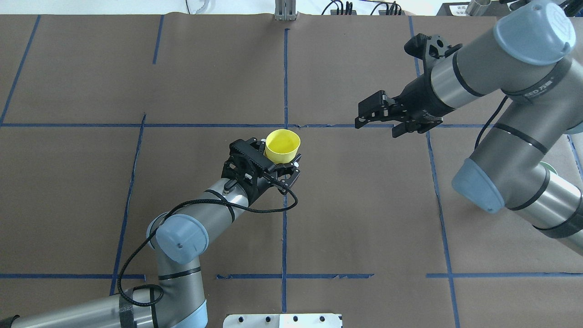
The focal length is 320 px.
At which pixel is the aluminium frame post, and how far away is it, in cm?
(285, 10), 99.2 cm
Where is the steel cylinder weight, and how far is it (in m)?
(475, 7), 1.077 m
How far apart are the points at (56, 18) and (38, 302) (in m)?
0.86
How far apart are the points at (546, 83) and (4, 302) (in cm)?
111.6
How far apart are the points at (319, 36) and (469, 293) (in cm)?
82.6
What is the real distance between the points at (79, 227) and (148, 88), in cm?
42.0
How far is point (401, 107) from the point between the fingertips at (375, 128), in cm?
10.9
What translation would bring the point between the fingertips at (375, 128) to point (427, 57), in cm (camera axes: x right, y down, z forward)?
4.5, -9.5, -14.2
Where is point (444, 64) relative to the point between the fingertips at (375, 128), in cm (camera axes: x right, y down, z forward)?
5.1, -7.3, -18.2
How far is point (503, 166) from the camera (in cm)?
42.6
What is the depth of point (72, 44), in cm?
98.5
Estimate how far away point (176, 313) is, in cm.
54.9
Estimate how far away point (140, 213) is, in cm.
80.5
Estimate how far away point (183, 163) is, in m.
0.85
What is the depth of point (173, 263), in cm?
56.5
